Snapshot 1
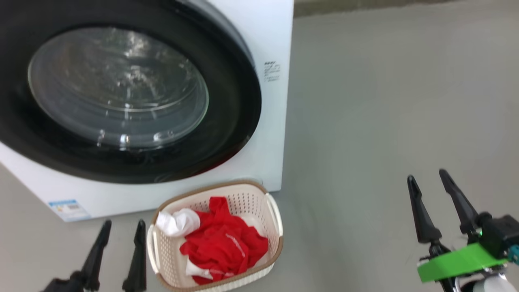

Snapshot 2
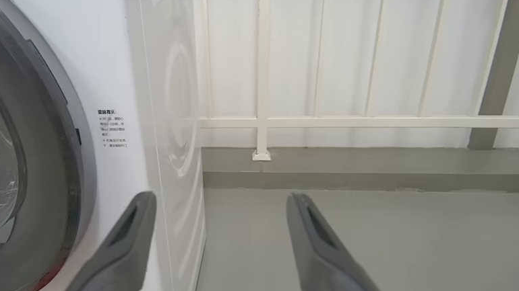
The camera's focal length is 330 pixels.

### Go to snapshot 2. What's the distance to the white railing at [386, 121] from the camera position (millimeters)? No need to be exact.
1204 millimetres.

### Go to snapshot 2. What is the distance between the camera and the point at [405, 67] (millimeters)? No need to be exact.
1224 millimetres.

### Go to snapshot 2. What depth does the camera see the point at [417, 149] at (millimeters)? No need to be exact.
1347 millimetres.

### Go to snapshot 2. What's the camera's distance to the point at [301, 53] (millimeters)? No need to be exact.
1192 millimetres.

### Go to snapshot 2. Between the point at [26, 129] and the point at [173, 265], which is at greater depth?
The point at [173, 265].

